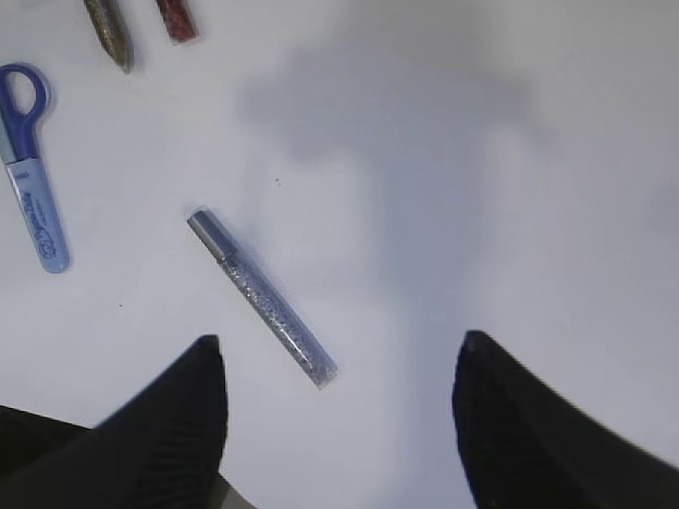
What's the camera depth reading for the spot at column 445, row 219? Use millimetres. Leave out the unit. 325
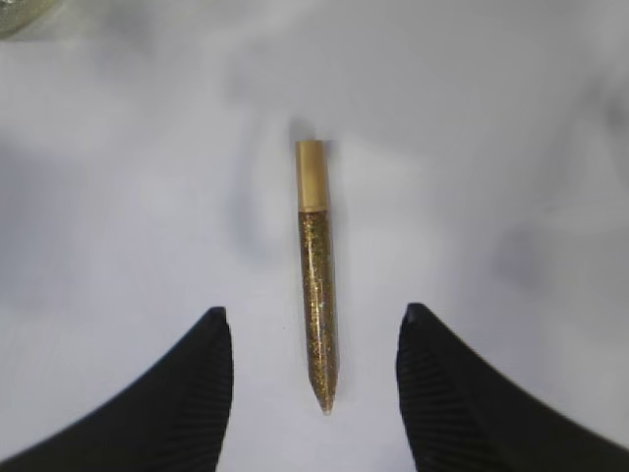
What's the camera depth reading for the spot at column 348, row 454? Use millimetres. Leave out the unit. 246
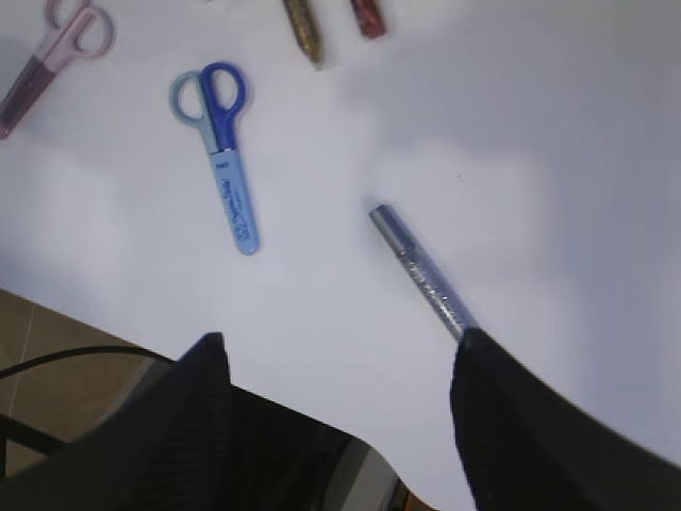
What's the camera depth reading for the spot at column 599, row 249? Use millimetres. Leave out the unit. 296
